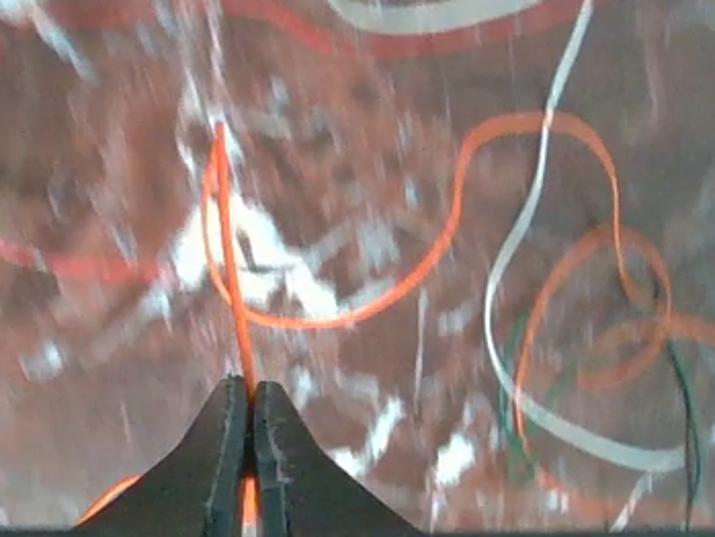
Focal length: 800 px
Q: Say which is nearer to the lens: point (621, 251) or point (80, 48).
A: Point (80, 48)
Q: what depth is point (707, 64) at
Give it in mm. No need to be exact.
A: 390 millimetres
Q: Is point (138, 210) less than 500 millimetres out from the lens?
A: Yes
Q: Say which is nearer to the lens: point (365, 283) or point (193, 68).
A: Point (193, 68)
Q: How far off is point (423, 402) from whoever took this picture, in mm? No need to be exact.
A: 309 millimetres
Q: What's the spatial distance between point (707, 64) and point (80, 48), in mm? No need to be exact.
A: 291 millimetres
